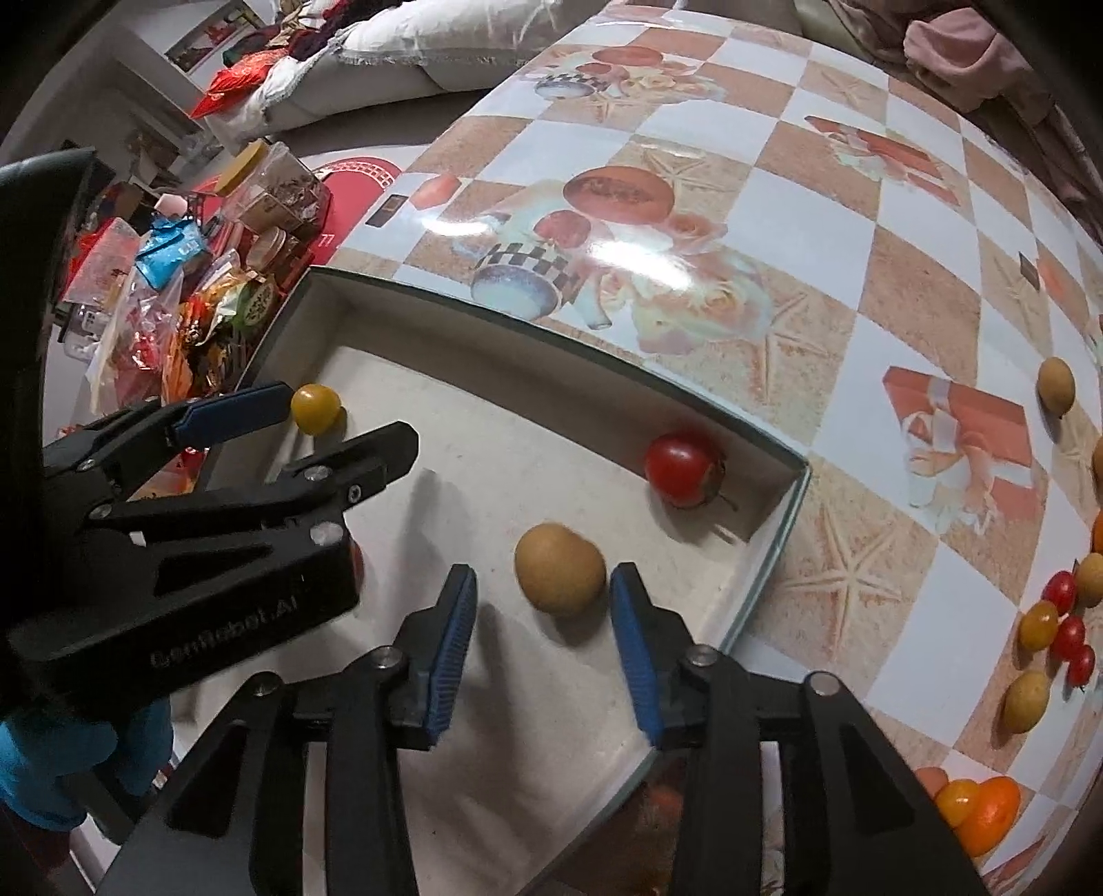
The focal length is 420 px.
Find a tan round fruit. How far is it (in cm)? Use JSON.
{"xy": [560, 577], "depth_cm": 10.8}
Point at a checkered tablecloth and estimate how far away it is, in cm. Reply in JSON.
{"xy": [814, 207], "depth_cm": 13.6}
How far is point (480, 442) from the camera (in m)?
0.15
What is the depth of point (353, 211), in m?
0.52
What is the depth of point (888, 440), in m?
0.11
